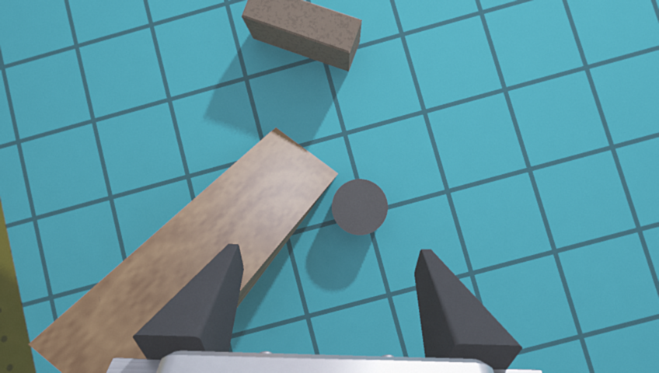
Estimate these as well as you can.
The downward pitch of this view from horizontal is 86 deg.
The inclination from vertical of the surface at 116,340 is 56 deg.
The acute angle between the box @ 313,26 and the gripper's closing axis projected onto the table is 19 deg.
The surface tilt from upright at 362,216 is 90 deg.
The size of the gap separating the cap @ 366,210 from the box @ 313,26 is 0.063 m.
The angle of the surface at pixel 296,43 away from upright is 0 deg.
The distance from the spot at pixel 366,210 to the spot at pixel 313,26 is 0.098 m.
